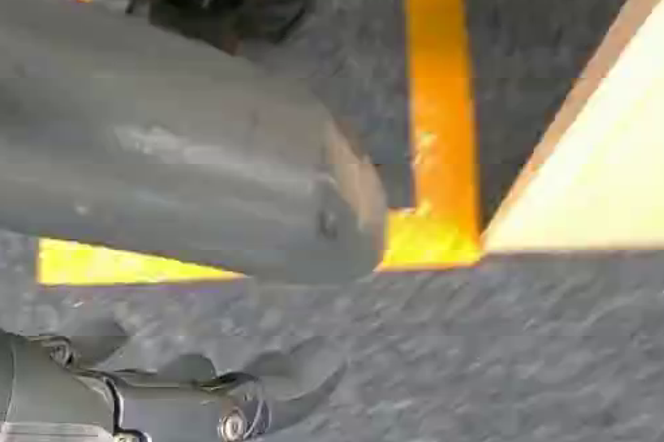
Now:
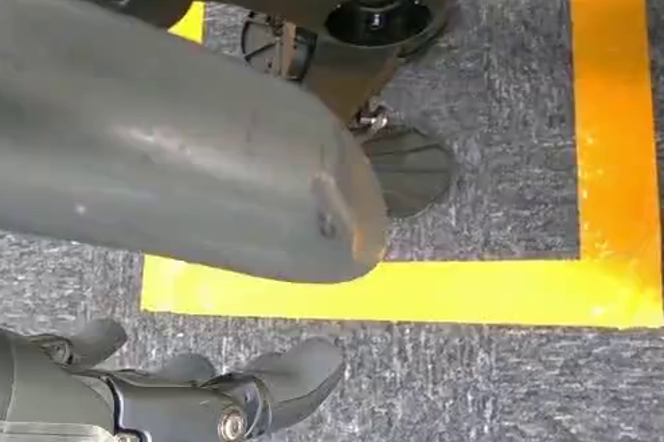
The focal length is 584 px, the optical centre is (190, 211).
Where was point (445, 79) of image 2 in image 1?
[304, 58]
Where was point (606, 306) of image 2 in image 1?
[436, 250]
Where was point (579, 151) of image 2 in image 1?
[414, 119]
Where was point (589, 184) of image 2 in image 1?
[421, 147]
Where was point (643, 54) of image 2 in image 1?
[462, 36]
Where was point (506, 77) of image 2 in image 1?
[354, 55]
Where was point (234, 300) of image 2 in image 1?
[127, 270]
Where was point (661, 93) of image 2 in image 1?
[475, 68]
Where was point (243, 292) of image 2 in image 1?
[134, 260]
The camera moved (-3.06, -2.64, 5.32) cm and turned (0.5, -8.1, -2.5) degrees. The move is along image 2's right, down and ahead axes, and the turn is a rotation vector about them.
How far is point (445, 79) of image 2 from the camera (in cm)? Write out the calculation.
In image 1: (304, 58)
Lens distortion: small
With the camera's turn undone = (304, 58) rotated by (-0.5, 8.1, 2.5) degrees = (399, 65)
Parallax in x = 399 - 445 = -46 px
Pixels from centre = 399 - 190 = 209 px
Depth = (focal length × move right - pixels from centre × move ahead) / parallax = (584 × (-3.06) - 209 × 5.32) / (-46) = (-1787.04 - 1111.88) / (-46) = -2898.92 / (-46) = 63.0 cm
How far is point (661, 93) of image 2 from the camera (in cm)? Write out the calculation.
In image 1: (475, 68)
Lens distortion: too large to triangulate
Estimated depth ≈ 53.7 cm
